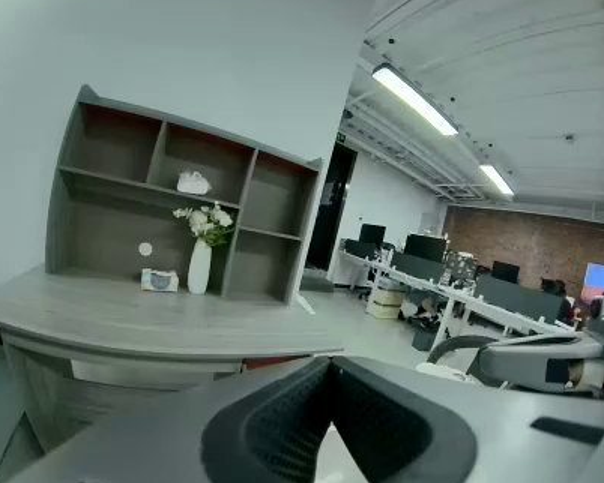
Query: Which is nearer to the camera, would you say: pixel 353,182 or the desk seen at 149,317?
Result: The desk seen at 149,317 sits closer.
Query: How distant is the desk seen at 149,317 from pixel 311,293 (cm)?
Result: Around 315.6 centimetres.
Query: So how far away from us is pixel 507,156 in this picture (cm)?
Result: Roughly 256.3 centimetres from the viewpoint.
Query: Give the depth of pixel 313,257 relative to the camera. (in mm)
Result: Roughly 4539 millimetres from the viewpoint.
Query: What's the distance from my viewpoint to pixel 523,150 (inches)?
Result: Estimated at 86.8 inches.
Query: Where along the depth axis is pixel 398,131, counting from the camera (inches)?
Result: Its depth is about 116.8 inches.
